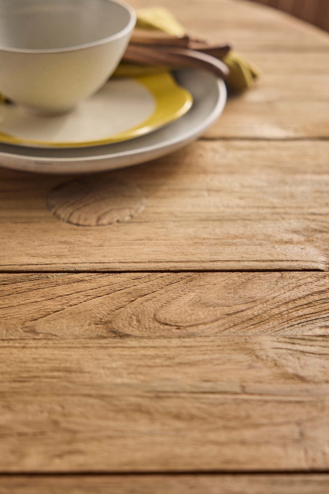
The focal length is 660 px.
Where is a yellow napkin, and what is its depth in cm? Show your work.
Position in the image: (175, 29)
Edges: (137, 26), (257, 76)
Span in the image = √((257 - 137)² + (76 - 26)²) = 130 px
Physical span ≈ 12.1 cm
Depth = focal length × physical span / span in the image = 660 × 12.1 / 130 = 61.4 cm
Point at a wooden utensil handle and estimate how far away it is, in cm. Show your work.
Position in the image: (174, 58)
Edges: (126, 51), (227, 67)
Span in the image = √((227 - 126)² + (67 - 51)²) = 102 px
Physical span ≈ 9.0 cm
Depth = focal length × physical span / span in the image = 660 × 9.0 / 102 = 58.2 cm
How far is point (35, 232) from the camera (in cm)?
45.2
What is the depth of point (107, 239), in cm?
44.9
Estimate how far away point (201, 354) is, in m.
0.389
